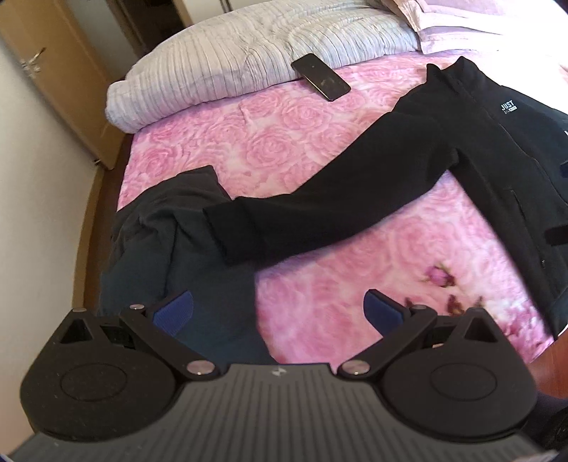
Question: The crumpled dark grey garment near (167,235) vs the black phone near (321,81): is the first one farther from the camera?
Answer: no

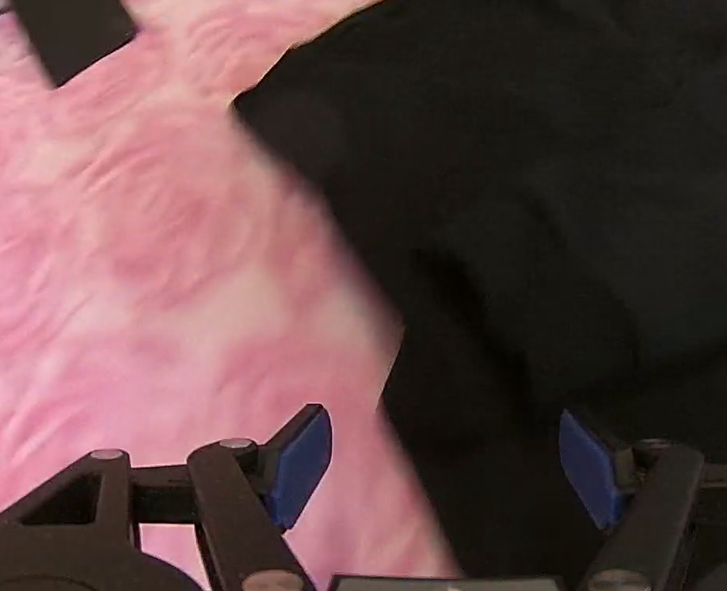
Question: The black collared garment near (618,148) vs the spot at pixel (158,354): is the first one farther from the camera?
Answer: yes

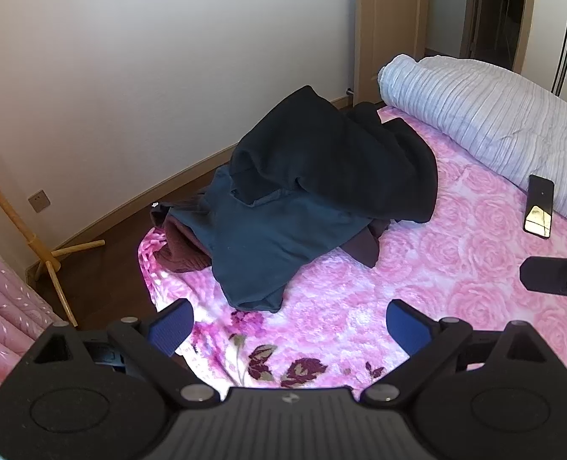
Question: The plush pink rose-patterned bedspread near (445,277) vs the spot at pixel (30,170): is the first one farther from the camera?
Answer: no

